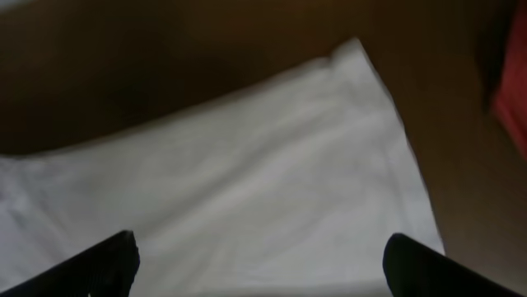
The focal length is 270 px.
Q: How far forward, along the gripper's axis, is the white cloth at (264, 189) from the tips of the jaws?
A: The forward offset of the white cloth at (264, 189) from the gripper's fingertips along the approach axis is 14.9 centimetres.
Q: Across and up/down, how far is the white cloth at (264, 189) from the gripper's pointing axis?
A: The sideways and vertical offset from the gripper's axis to the white cloth at (264, 189) is 0.3 centimetres right and 7.4 centimetres down.
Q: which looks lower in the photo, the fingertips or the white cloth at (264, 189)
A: In the photo, the fingertips appear lower than the white cloth at (264, 189).
